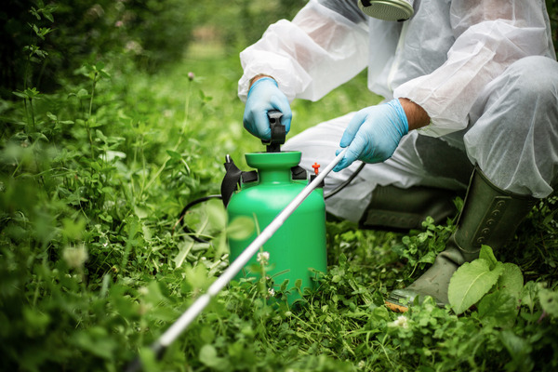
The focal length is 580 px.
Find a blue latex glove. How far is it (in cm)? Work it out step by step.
Pixel: (374, 134)
Endpoints: (333, 169), (402, 109)
Size in pixels = √((402 − 333)² + (169 − 109)²) = 91 px
True size ≈ 18.6 cm
Distance = focal length × true size / size in pixels = 580 × 18.6 / 91 = 118.5 cm
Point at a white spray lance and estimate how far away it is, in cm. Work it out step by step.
Pixel: (232, 268)
Endpoints: (136, 370), (346, 149)
Size in pixels = √((346 − 136)² + (370 − 149)²) = 305 px
True size ≈ 44.7 cm
Distance = focal length × true size / size in pixels = 580 × 44.7 / 305 = 85.0 cm
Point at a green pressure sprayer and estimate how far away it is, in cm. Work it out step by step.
Pixel: (268, 205)
Endpoints: (270, 115), (296, 299)
Size in pixels = √((296 − 270)² + (299 − 115)²) = 186 px
True size ≈ 36.5 cm
Distance = focal length × true size / size in pixels = 580 × 36.5 / 186 = 113.8 cm
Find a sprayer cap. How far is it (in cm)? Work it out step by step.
Pixel: (273, 160)
Endpoints: (246, 161), (299, 159)
Size in pixels = √((299 − 246)² + (161 − 159)²) = 53 px
True size ≈ 10.5 cm
Distance = focal length × true size / size in pixels = 580 × 10.5 / 53 = 114.9 cm
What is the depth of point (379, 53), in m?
1.44
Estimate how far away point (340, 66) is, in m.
1.52
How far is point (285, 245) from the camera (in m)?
1.12
